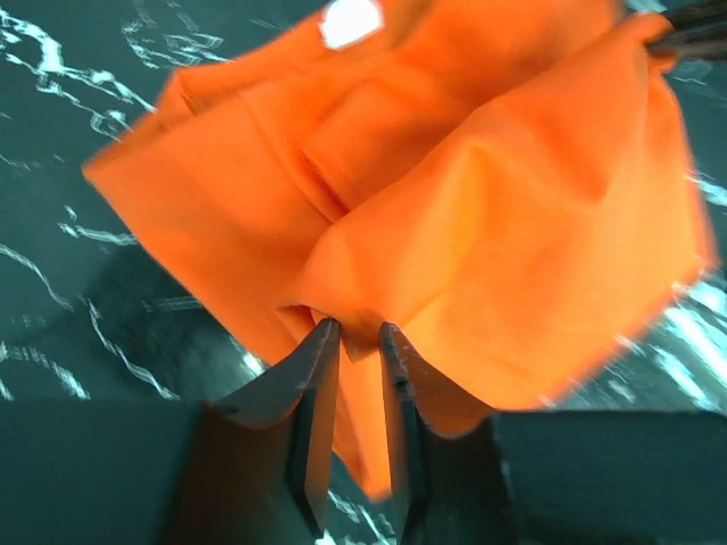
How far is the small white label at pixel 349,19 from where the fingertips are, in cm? ~14.9 cm
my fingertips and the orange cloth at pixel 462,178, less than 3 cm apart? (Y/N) N
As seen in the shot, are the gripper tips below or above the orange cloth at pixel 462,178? below
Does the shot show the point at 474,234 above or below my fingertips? above
